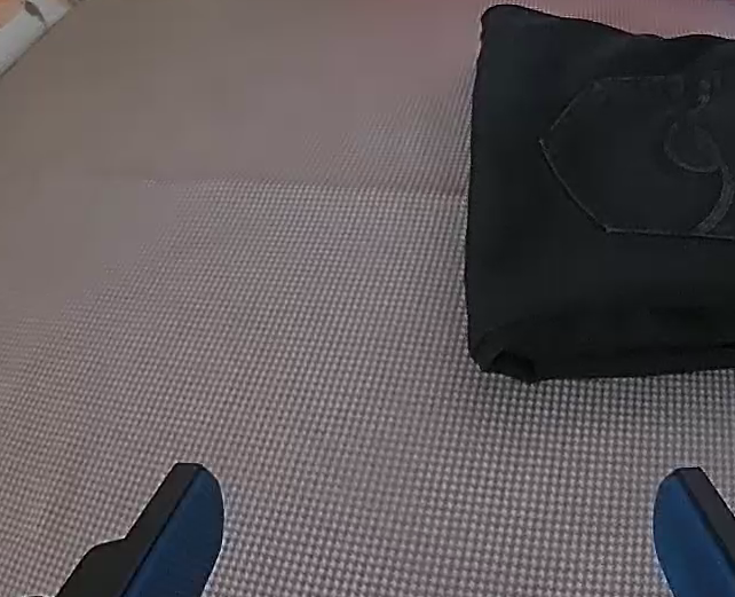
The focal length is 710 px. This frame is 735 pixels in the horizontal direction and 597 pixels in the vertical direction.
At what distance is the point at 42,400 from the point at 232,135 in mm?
195

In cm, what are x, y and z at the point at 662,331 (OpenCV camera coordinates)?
(11.6, 1.4, 26.1)

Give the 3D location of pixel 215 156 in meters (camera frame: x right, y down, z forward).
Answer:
(-0.089, -0.082, 0.398)

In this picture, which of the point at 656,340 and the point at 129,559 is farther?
the point at 656,340

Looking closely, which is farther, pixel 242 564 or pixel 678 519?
pixel 242 564

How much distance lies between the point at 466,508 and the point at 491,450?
25mm

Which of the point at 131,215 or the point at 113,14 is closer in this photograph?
the point at 131,215

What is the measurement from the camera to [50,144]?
0.436m

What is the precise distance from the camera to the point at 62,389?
0.987ft

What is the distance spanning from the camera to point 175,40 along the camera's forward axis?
51.2 cm

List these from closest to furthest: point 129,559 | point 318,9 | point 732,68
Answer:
1. point 129,559
2. point 732,68
3. point 318,9

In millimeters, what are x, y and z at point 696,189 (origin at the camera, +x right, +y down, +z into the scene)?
(151, -50, 296)

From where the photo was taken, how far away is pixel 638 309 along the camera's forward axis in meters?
0.267

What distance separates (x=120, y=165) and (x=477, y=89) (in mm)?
219

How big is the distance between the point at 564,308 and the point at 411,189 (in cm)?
11.9

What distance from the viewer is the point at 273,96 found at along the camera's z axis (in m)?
0.434

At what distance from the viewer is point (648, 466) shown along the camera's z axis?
240 millimetres

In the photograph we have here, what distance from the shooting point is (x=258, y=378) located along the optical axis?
29.1 centimetres

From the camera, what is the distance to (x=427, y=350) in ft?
0.953

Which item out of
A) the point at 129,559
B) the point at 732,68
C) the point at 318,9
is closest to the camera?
the point at 129,559

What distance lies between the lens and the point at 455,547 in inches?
9.16

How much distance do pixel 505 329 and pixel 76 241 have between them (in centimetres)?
24.0

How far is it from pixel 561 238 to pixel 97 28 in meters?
0.465
